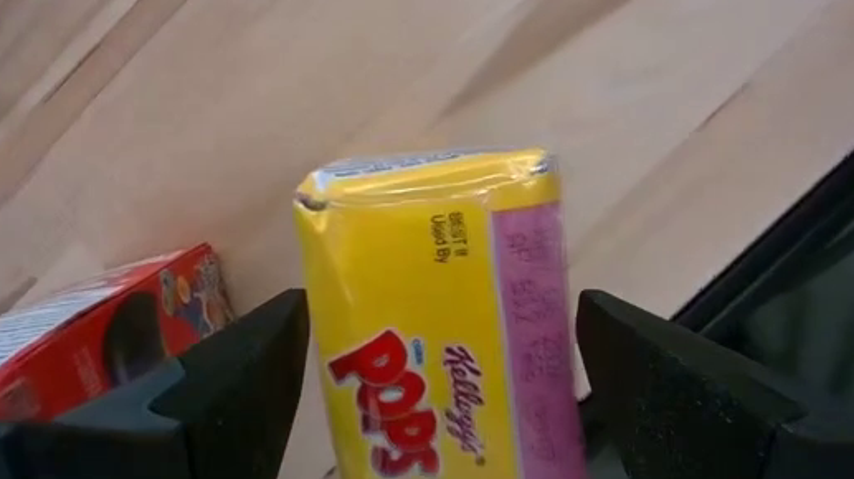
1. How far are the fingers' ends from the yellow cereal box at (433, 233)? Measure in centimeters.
3.2 cm
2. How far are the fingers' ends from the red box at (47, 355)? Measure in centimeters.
7.8 cm
